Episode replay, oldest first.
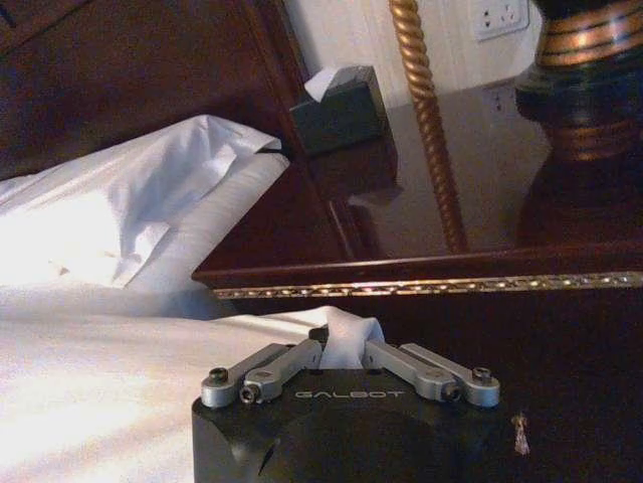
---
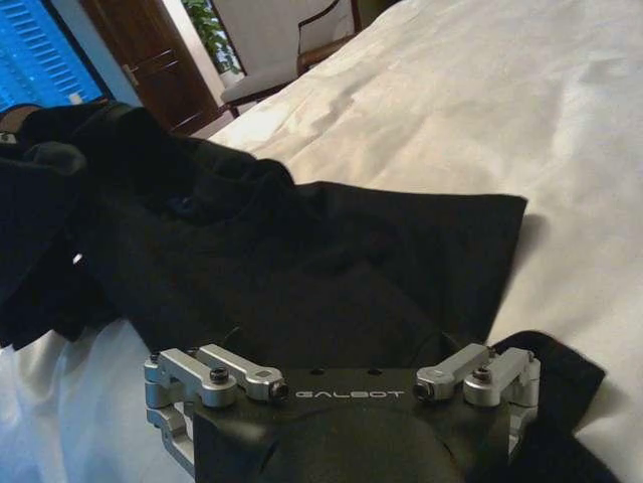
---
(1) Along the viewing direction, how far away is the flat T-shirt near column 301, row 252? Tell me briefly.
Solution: 28.4 centimeters, roughly.
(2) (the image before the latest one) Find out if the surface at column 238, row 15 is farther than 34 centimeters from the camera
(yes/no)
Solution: Yes.
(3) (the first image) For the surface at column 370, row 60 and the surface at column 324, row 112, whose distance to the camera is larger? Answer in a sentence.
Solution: I think the surface at column 370, row 60.
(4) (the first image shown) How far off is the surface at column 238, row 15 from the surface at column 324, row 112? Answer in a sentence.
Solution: I'd say 26.0 centimeters.
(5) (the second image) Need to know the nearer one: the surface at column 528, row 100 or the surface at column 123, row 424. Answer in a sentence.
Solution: The surface at column 123, row 424 is the nearer one.
